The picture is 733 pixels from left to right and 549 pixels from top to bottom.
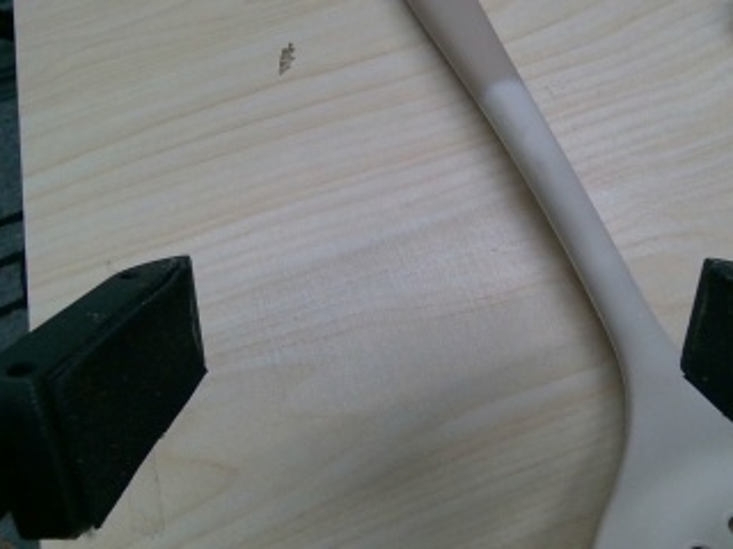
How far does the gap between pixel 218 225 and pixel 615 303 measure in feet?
0.430

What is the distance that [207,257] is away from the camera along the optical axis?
17.5 cm

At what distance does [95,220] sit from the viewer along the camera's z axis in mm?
188

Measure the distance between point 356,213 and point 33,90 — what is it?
0.153 m

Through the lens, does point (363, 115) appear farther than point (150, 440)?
Yes

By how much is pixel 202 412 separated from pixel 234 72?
0.132 metres

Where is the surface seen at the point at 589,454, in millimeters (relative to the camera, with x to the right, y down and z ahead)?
(62, 50, 132)

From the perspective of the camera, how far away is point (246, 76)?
201mm

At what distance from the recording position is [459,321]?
0.152 meters

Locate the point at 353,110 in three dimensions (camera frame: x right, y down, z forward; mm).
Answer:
(-4, -61, 187)

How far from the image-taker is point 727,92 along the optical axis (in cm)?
16.3

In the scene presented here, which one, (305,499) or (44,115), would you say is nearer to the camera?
(305,499)

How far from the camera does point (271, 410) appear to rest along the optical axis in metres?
0.152

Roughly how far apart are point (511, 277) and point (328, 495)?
0.084 meters

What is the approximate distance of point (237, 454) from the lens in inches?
5.88

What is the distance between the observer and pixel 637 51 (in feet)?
0.575
